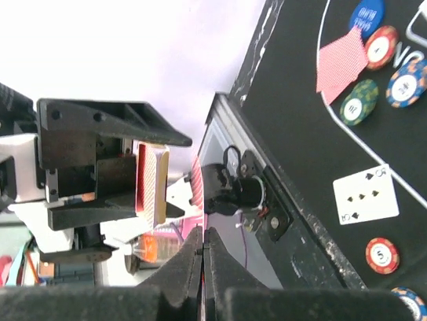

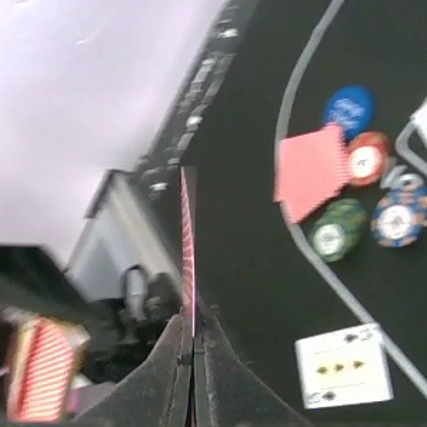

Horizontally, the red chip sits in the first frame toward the right.
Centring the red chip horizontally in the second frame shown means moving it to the left.
